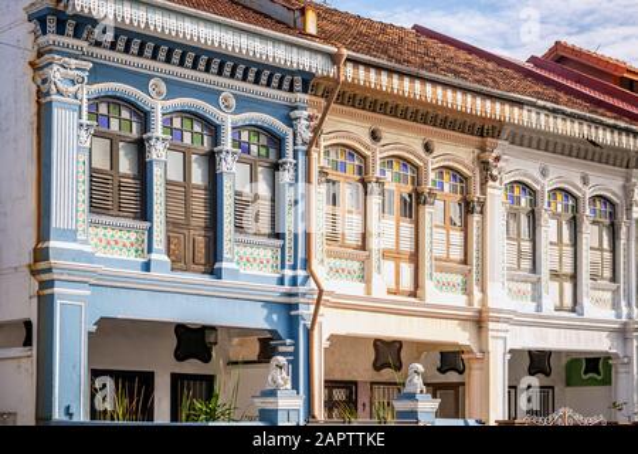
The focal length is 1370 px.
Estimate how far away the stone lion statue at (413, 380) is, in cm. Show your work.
Edge pixels: (414, 362), (414, 393)
Physical size: about 38.6 cm
Size in pixels = 393 - 362 = 31 px
Distance from the camera = focal length * physical size / size in pixels = 1370 * 38.6 / 31 = 1705.9 cm
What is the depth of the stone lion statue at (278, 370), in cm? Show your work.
Edge pixels: (278, 355), (278, 389)
Physical size: about 39.8 cm
Size in pixels = 389 - 355 = 34 px
Distance from the camera = focal length * physical size / size in pixels = 1370 * 39.8 / 34 = 1603.7 cm
